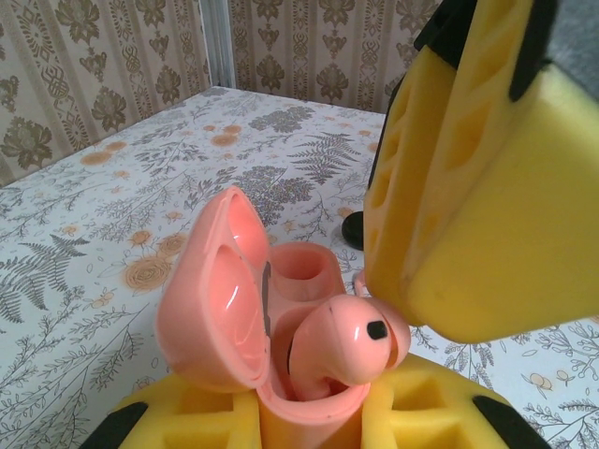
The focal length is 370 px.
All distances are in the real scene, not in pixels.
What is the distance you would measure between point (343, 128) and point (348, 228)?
0.931 feet

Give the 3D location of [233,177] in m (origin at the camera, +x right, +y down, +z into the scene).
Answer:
(-0.090, -0.062, 0.473)

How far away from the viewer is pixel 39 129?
20.03 inches

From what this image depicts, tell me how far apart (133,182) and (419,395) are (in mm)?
466

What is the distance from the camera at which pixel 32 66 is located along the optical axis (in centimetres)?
48.0

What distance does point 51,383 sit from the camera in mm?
252

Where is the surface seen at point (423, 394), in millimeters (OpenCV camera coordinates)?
(23, 32, 68)

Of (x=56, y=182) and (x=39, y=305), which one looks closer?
(x=39, y=305)

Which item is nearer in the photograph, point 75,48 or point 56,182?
point 56,182

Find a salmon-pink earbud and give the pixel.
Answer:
(351, 337)

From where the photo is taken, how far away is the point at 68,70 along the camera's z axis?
1.719ft

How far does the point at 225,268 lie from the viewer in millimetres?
68

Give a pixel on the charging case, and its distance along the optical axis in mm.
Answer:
(216, 299), 60 mm

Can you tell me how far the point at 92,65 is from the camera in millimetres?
554

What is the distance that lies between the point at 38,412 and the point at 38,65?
45.8 centimetres

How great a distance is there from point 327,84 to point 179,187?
41.7cm

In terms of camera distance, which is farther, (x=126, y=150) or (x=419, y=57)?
(x=126, y=150)

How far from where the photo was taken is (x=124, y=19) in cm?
58.2

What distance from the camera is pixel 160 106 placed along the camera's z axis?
697 mm
